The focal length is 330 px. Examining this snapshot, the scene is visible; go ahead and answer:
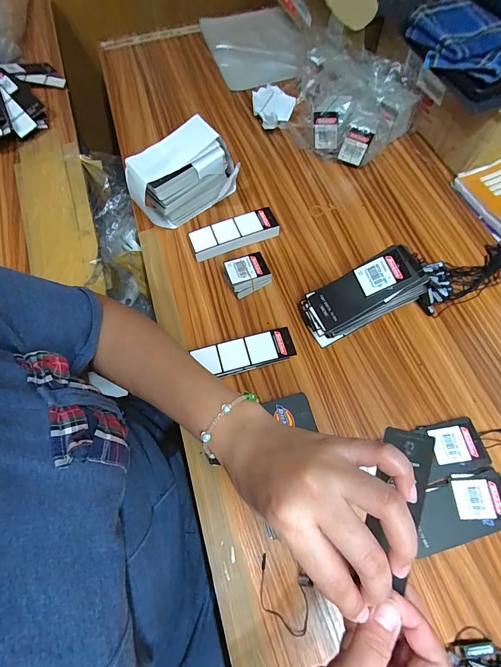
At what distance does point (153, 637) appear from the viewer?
0.27 meters

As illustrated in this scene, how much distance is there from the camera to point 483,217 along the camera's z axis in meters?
0.48

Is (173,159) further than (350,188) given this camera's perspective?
No

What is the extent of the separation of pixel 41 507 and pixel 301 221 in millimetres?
456

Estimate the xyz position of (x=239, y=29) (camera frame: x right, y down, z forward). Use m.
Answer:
(-0.026, -0.617, 0.694)

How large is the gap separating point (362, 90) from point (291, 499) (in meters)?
0.56

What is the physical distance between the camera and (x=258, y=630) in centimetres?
29.7

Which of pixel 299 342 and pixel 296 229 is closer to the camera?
pixel 299 342

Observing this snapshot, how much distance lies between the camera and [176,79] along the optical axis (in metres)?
0.61

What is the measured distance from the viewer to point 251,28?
69.7cm

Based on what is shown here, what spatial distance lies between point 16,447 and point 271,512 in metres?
0.14

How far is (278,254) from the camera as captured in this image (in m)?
0.47

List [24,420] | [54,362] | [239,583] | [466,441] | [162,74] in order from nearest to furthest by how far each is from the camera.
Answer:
[24,420], [54,362], [239,583], [466,441], [162,74]

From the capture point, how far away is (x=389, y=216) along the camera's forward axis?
1.637ft

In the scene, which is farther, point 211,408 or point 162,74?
point 162,74

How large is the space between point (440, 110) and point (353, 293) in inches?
13.32

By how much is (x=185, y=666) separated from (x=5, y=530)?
327 mm

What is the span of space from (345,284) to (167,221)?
26.5cm

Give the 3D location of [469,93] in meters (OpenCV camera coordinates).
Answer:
(0.271, -0.299, 0.438)

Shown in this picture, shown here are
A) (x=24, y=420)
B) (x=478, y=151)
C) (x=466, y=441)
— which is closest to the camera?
(x=24, y=420)

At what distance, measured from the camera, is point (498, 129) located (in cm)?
44.5

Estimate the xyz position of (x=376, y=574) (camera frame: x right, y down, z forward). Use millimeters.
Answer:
(59, 115, 157)

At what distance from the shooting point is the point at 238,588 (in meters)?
0.31
